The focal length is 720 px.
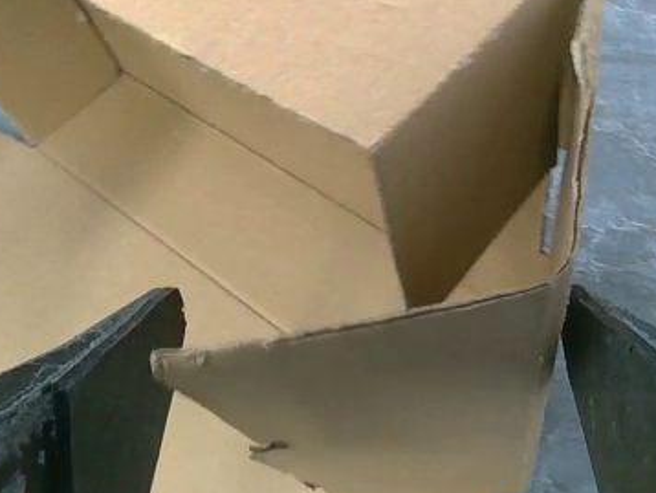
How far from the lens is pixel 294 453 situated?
0.166 metres

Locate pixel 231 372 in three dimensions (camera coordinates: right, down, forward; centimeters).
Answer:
(-1.6, 2.1, 12.3)

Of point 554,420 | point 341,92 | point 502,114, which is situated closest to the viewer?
point 341,92

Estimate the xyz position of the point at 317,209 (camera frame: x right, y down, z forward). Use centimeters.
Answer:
(-0.4, -1.7, 32.4)

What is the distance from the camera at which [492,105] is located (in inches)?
5.12

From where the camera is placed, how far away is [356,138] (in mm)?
105

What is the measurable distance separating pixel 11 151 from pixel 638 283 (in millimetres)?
311

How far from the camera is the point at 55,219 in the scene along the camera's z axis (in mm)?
356

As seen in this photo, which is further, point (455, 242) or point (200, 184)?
point (200, 184)

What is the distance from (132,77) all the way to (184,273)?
0.117 meters

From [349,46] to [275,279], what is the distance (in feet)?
0.678

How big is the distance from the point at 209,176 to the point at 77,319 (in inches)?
3.46

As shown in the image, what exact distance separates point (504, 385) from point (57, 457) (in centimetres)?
8.0

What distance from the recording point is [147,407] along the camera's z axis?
0.132m

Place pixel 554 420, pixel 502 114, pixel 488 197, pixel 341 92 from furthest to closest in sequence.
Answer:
pixel 554 420 → pixel 488 197 → pixel 502 114 → pixel 341 92

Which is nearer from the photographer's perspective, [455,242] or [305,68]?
[305,68]

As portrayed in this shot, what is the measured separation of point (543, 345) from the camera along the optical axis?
0.404ft

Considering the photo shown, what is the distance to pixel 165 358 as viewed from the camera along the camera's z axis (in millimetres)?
121

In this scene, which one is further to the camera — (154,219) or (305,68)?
(154,219)

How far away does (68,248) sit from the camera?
0.348 m

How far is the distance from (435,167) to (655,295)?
0.197 m

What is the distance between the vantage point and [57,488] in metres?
0.097

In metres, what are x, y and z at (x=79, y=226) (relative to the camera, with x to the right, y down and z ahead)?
(-0.118, -0.010, 0.351)
